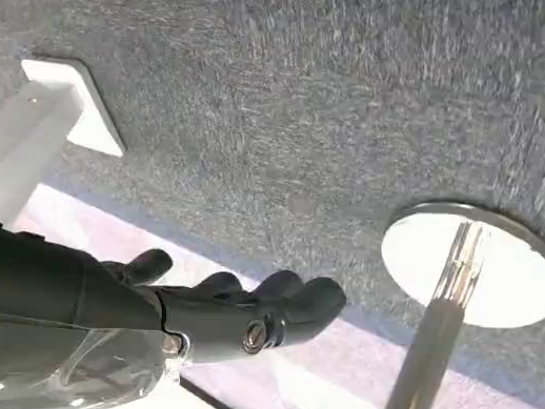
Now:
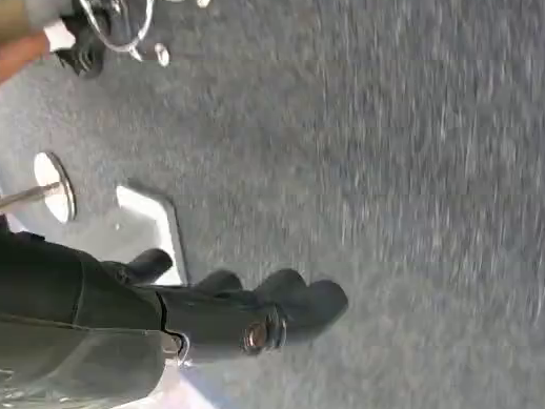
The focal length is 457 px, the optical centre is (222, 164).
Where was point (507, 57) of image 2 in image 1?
out of view
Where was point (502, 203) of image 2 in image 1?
out of view
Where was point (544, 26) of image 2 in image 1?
out of view
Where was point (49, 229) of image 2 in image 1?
out of view
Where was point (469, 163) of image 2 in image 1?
out of view
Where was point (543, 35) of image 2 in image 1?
out of view
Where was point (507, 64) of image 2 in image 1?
out of view
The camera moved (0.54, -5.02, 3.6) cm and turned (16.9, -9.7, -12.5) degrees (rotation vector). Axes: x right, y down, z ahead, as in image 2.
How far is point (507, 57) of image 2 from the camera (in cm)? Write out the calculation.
Same point in image 1: out of view, so can't triangulate
Depth by eye ~ 48.7 cm
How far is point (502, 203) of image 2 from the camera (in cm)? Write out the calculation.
Same point in image 1: out of view, so can't triangulate
Depth by eye ~ 54.5 cm
